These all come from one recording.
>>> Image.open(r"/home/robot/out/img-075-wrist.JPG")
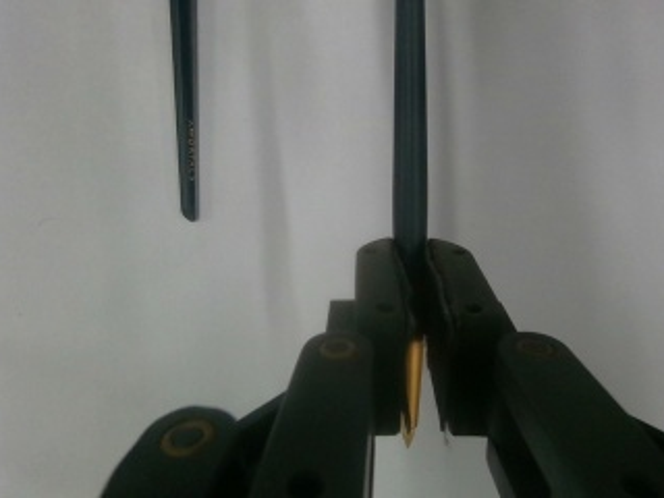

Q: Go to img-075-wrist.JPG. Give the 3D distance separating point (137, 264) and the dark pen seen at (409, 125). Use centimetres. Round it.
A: ~13 cm
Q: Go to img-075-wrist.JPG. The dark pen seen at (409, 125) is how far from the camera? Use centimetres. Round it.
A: ~9 cm
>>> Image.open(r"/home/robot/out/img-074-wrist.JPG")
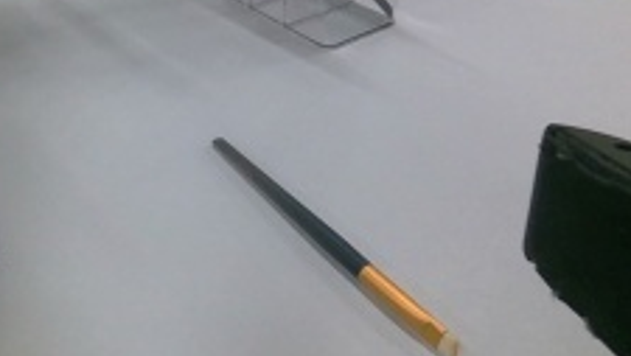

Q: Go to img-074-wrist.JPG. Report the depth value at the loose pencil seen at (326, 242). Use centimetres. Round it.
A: ~24 cm
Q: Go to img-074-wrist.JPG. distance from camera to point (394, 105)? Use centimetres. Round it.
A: ~32 cm
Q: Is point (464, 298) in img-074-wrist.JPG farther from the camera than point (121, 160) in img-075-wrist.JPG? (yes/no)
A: Yes
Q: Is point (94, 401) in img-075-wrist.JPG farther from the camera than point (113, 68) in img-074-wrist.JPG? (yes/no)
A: No
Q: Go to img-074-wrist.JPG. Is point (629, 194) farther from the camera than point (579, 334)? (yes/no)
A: No
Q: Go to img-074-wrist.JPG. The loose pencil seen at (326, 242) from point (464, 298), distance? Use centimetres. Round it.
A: ~5 cm
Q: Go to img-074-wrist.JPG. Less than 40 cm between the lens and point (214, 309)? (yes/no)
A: Yes
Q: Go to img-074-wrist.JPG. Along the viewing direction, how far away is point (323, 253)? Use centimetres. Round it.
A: ~25 cm
